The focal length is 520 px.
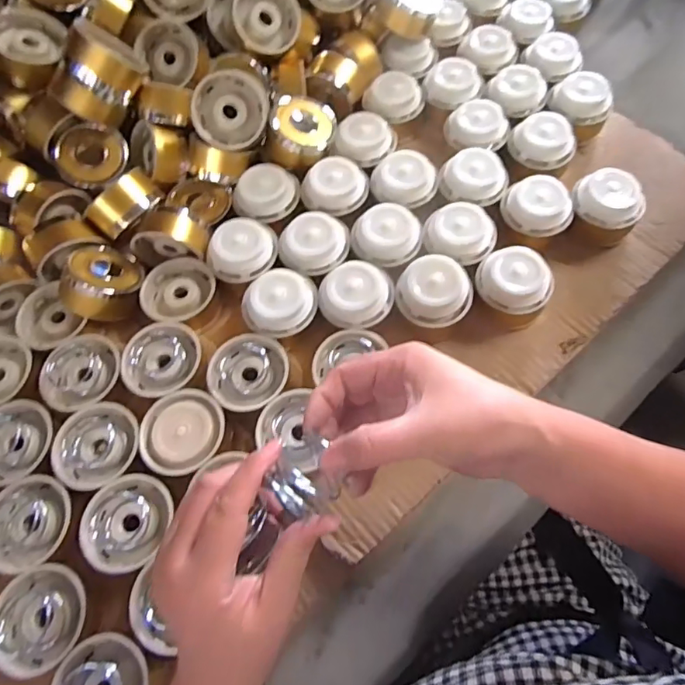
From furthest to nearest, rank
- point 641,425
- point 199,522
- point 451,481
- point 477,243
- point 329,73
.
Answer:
point 641,425
point 329,73
point 477,243
point 451,481
point 199,522

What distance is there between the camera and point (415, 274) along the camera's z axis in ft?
1.46

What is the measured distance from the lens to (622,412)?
1.503 ft

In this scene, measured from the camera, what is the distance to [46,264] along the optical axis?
0.49 metres

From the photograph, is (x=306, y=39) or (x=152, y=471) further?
(x=306, y=39)

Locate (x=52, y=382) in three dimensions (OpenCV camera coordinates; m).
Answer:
(-0.243, 0.032, 0.454)

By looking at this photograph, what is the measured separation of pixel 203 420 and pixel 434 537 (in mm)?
206

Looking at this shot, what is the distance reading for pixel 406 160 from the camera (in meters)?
0.49

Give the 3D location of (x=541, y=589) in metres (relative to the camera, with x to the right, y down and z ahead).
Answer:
(0.178, 0.219, 0.464)

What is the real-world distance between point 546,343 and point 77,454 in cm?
40.8

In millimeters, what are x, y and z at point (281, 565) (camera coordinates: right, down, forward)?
(-33, 122, 295)

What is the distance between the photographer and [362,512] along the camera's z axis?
411mm

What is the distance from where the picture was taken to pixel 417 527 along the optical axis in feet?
1.36

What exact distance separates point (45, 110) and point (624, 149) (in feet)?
1.92

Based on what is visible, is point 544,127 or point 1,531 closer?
point 1,531

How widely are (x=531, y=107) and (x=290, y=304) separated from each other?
33.6 centimetres

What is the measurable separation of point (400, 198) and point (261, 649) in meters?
0.38

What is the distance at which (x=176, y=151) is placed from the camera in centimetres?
52.5

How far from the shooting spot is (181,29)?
509 millimetres

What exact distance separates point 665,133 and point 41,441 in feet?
2.29

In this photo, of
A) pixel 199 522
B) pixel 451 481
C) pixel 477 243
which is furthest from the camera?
pixel 477 243

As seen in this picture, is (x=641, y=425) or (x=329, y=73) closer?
(x=329, y=73)

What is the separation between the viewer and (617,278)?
48.2 centimetres
